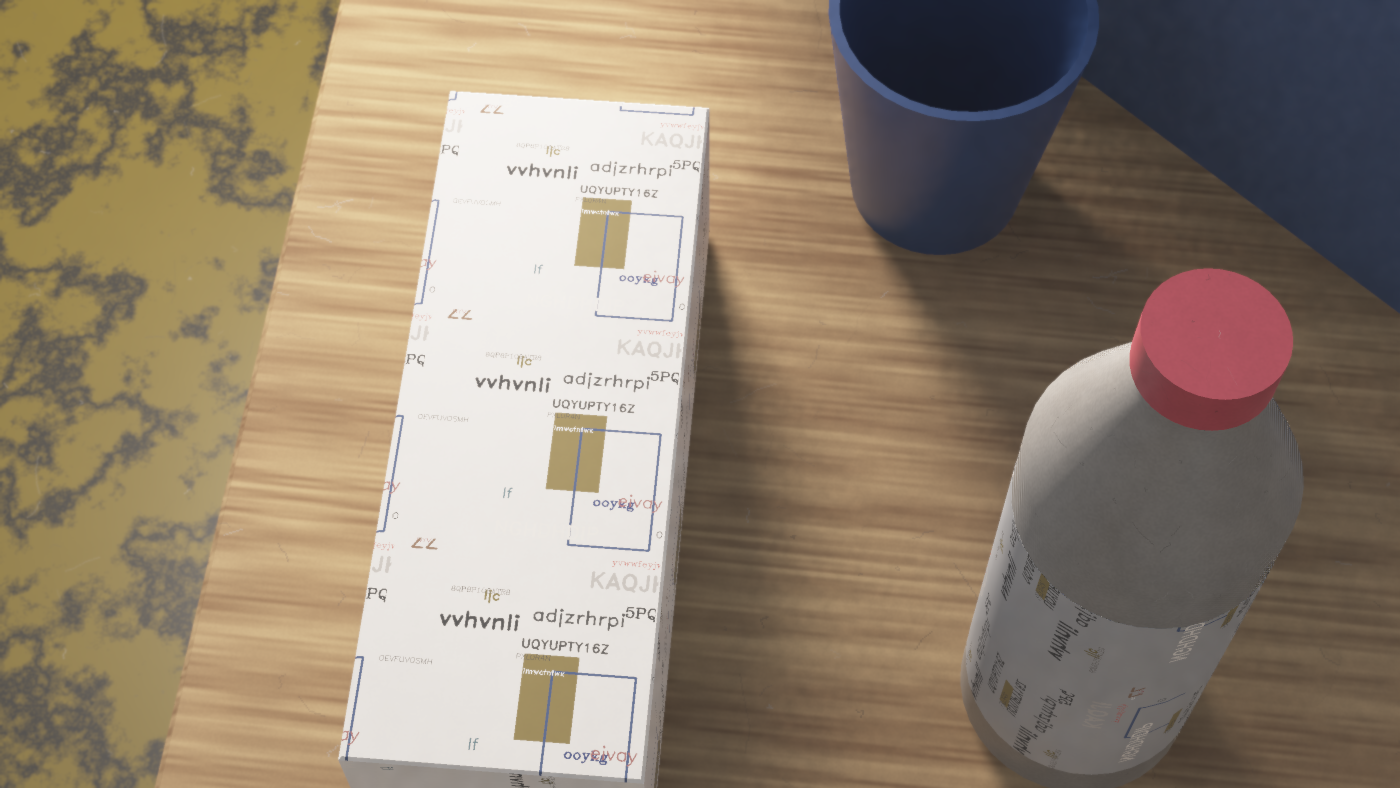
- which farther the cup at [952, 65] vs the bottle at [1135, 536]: the cup
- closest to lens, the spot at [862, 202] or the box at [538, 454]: the box at [538, 454]
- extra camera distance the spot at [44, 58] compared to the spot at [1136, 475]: 100.0 cm
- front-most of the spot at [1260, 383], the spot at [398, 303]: the spot at [1260, 383]
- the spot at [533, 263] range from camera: 58.7 cm
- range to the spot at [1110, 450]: 45.6 cm
